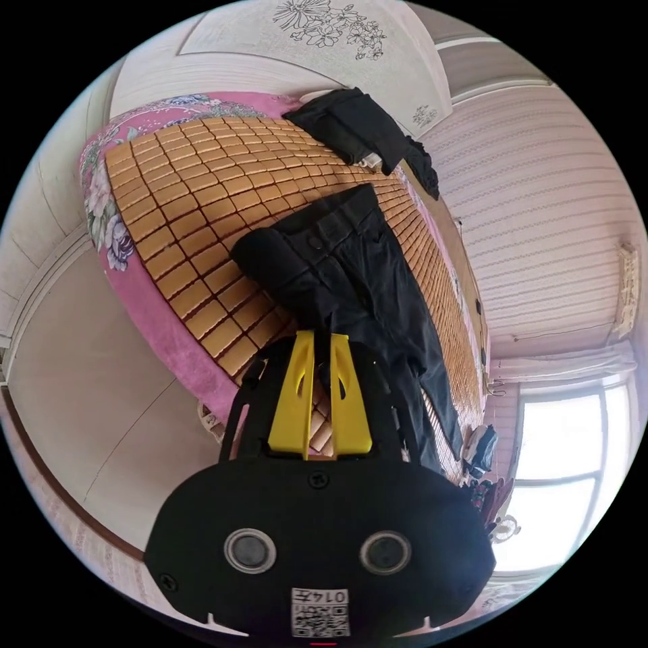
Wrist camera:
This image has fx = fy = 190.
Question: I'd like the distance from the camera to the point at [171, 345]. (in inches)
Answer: Somewhere near 5.9 inches.

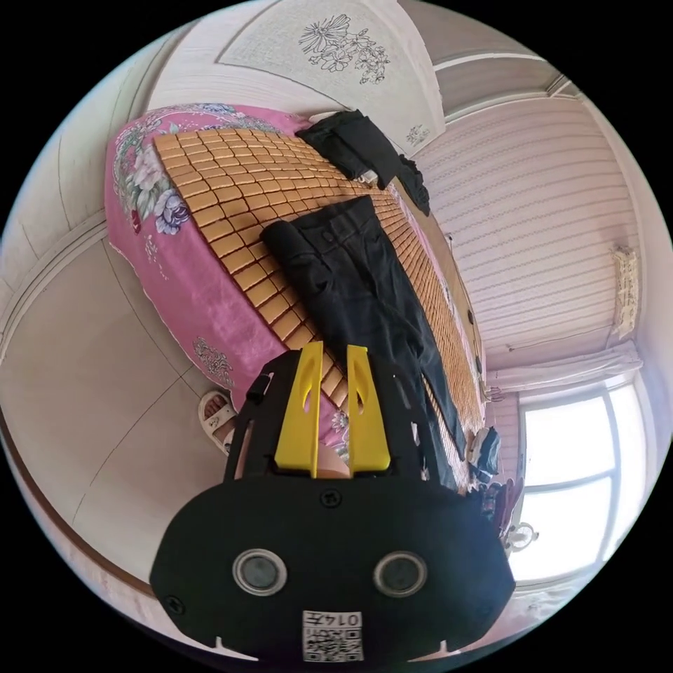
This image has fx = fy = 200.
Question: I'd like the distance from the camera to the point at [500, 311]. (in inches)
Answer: Somewhere near 67.8 inches.

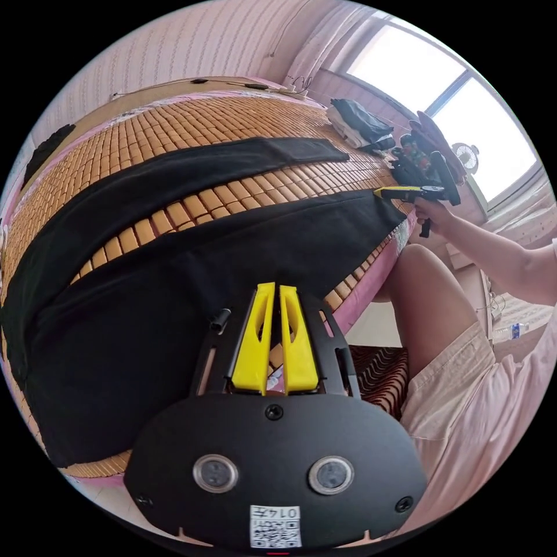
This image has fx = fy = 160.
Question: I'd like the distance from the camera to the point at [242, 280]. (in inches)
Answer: Somewhere near 7.1 inches.

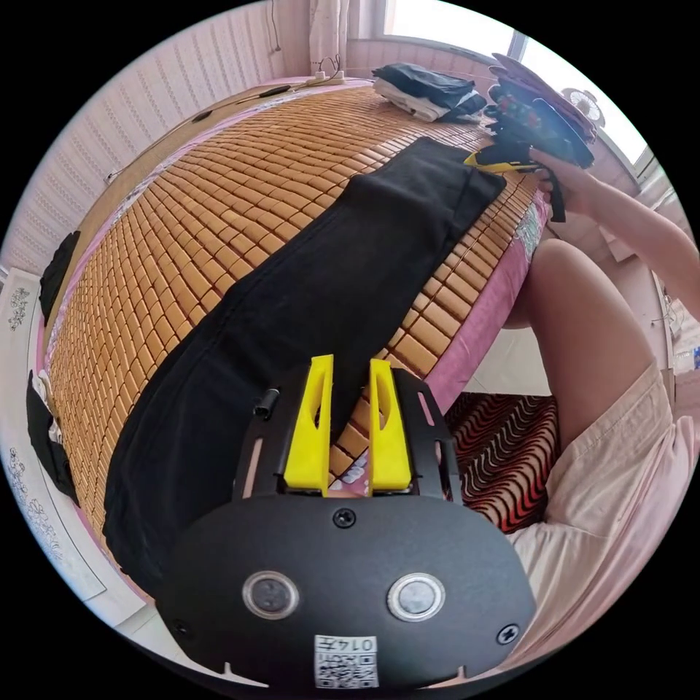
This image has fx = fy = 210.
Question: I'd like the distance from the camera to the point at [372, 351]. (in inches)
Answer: Somewhere near 7.5 inches.

